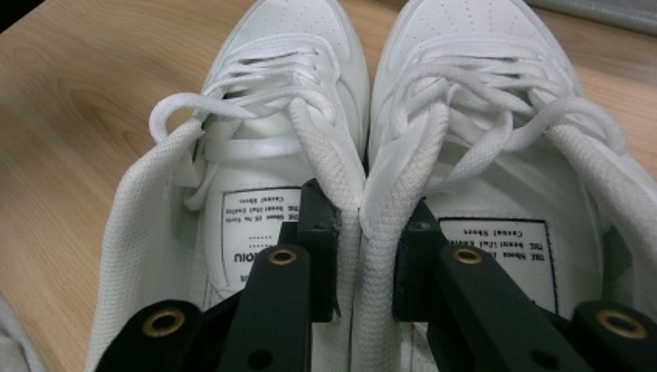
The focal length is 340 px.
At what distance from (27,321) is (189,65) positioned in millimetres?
210

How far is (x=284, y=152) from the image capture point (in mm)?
137

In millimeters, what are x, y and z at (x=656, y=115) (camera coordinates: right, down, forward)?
(181, -39, 184)

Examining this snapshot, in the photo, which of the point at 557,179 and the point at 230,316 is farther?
the point at 557,179

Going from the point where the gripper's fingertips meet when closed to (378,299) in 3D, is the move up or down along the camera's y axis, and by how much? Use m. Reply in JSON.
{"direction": "down", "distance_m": 0.022}

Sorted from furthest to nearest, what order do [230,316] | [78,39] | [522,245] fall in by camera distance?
[78,39], [522,245], [230,316]

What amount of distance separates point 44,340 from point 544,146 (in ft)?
0.886

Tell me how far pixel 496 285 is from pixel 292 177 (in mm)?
91

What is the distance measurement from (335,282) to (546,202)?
0.252ft

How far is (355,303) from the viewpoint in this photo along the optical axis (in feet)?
0.293

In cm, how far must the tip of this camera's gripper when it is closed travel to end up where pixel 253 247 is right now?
4.8

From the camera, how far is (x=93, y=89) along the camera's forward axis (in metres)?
0.293

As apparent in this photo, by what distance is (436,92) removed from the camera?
0.114 m

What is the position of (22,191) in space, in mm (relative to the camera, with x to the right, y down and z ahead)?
(-231, 4, 253)

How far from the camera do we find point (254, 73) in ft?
0.500

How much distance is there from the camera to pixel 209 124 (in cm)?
14.2

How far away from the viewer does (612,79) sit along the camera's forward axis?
0.199 m

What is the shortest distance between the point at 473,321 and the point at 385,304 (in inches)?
1.25

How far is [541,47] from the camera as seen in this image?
0.466 ft

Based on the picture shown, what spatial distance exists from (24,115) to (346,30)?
0.300m

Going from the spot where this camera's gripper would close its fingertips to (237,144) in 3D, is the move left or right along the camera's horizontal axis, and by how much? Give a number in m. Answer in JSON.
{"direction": "left", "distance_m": 0.047}

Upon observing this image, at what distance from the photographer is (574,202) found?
103 millimetres

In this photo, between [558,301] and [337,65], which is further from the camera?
[337,65]

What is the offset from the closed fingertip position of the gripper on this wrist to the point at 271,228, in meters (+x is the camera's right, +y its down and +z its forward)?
(-0.031, 0.010, 0.021)

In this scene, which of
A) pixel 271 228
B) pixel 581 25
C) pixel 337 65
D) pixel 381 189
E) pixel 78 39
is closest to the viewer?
pixel 381 189

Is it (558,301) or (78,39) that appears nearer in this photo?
(558,301)

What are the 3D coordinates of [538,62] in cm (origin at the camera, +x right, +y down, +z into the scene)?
(7.9, -4.6, 12.6)
